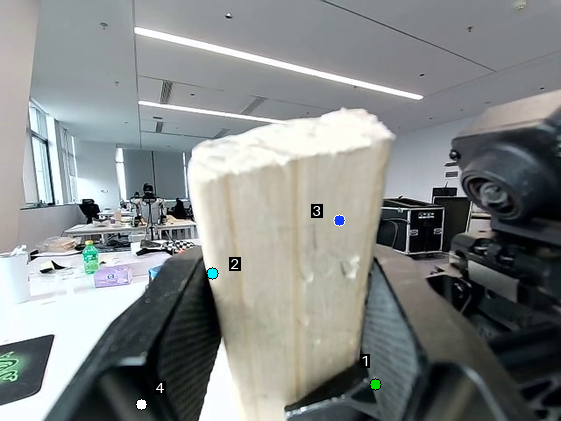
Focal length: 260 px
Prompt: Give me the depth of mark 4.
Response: 5.3 cm

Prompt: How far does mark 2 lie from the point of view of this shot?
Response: 6.7 cm

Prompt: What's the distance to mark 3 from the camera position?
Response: 6.3 cm

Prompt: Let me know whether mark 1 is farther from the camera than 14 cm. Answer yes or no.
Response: no

